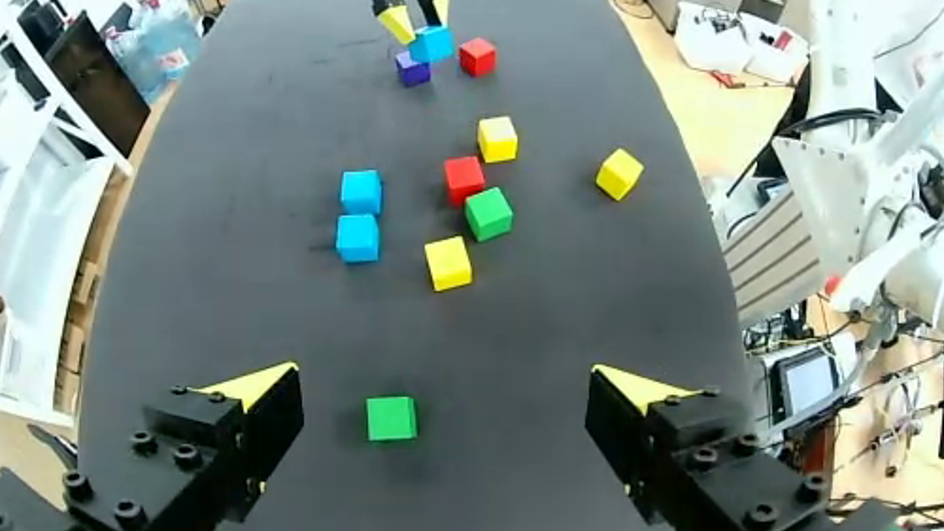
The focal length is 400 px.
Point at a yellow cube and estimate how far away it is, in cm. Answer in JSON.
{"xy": [448, 259], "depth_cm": 31.1}
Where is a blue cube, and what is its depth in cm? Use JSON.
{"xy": [355, 227], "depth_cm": 32.9}
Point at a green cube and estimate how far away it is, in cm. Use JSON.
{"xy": [489, 216], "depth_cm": 32.6}
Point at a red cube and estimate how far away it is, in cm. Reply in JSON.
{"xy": [465, 174], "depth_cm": 34.6}
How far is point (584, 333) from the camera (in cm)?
30.3
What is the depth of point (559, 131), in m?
0.403
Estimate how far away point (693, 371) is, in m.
0.276
